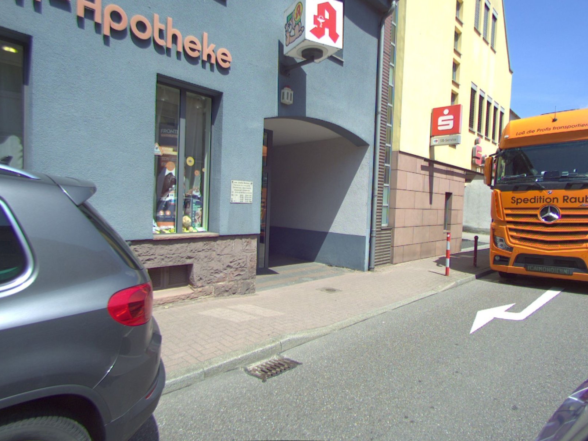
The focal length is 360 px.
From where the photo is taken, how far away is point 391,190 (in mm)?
9894

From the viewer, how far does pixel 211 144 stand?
5702 millimetres

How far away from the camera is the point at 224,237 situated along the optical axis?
576cm

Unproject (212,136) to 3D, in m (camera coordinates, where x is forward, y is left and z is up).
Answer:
(5.67, 1.28, 1.26)

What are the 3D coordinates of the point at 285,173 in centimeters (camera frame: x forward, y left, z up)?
(1062, 25, 133)

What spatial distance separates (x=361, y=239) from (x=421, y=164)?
348 cm

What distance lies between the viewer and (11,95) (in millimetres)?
4048

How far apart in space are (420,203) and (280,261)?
4608mm

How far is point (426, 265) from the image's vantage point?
9842 mm

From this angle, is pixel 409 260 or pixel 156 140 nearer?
pixel 156 140

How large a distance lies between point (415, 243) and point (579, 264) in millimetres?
3927

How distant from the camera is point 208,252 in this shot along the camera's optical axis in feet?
18.2

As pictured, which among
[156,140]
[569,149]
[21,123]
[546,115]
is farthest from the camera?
[569,149]

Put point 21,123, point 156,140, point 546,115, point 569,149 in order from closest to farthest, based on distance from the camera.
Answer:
point 21,123
point 156,140
point 546,115
point 569,149

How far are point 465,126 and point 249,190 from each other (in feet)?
34.0

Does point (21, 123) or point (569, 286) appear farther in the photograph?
point (569, 286)

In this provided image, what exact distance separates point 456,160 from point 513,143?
4.24 metres

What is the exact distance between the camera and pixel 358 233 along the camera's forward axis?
887cm

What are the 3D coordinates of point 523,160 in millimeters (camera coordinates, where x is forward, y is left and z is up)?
(9959, -6182, 1572)

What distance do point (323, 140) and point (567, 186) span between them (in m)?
5.43

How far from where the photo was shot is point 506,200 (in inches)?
334

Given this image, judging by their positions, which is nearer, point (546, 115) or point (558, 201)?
point (558, 201)

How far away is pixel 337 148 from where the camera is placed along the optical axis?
9.27 m
